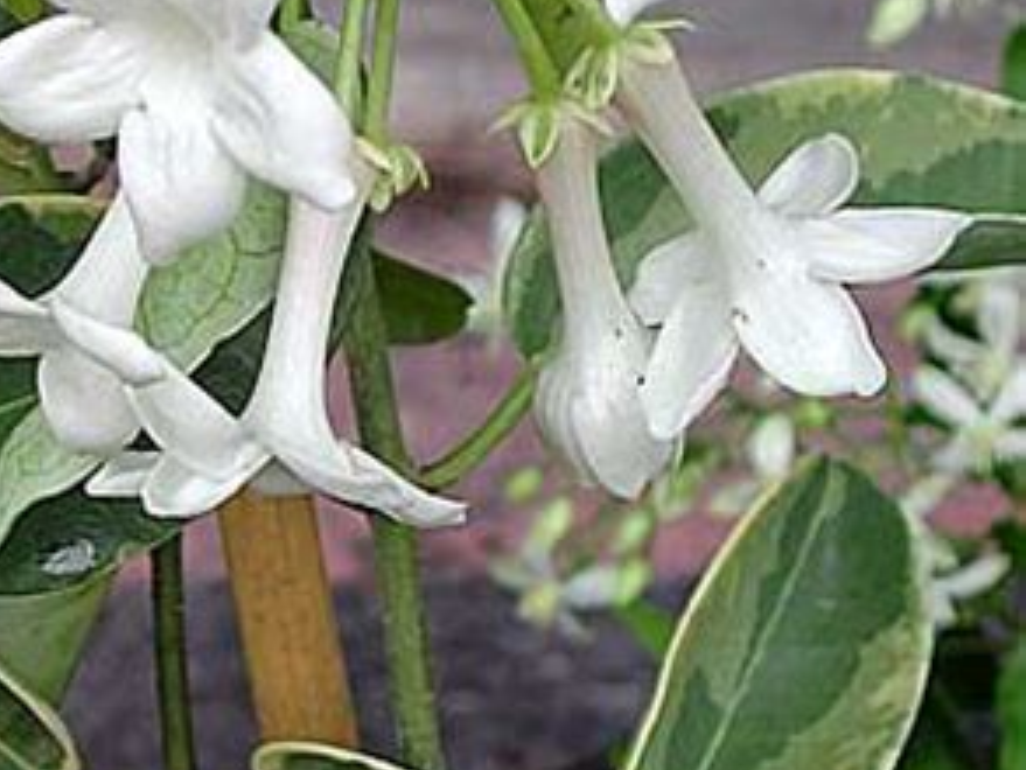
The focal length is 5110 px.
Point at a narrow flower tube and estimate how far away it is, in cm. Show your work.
Position in the image: (761, 260)
Opposite edges: (642, 61), (842, 393)
Size in the image = √((842 − 642)² + (393 − 61)²) = 388 px
Actual size ≈ 4.1 cm
Distance from the camera = focal length × actual size ÷ size in the image = 5110 × 4.1 ÷ 388 = 54.0 cm
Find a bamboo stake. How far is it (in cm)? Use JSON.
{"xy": [320, 712], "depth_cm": 66.9}
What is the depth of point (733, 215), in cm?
54.8
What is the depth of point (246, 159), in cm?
49.9
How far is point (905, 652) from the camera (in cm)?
71.2
